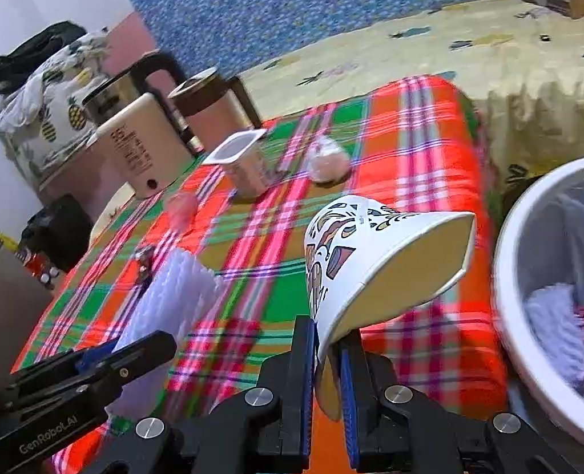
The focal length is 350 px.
Distance of the paper cup at (374, 262) from camera < 74 mm? True or false?
False.

What's the distance from my viewpoint to the bin at (518, 227)? Use mm.
195 mm.

depth check: the spot at pixel (95, 403) beyond the spot at pixel (391, 126)? True or false?
False.

the spot at pixel (371, 109) vs the spot at pixel (309, 47), which is further away
The spot at pixel (309, 47).

